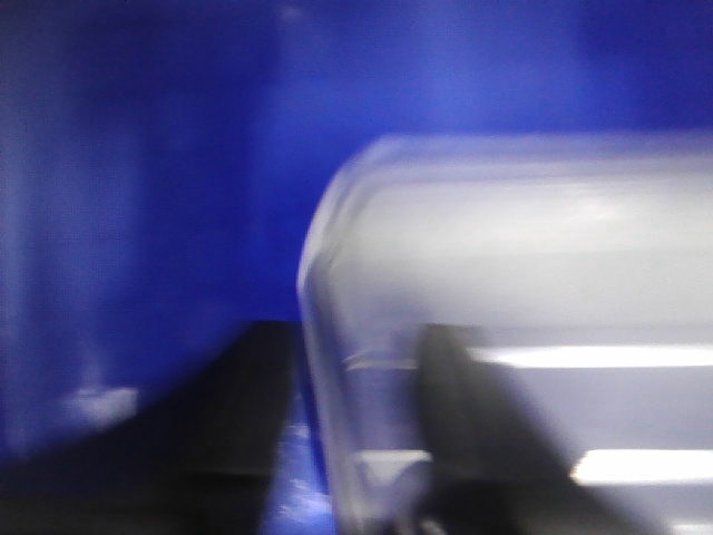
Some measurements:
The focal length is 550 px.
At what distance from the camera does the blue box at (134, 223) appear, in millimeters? 230 mm
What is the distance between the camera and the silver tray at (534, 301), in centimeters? 20.3 cm
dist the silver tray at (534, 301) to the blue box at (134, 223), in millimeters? 162 mm
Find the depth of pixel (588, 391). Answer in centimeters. 19.6 cm
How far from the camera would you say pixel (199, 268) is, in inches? 8.5 in
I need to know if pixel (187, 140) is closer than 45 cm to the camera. Yes
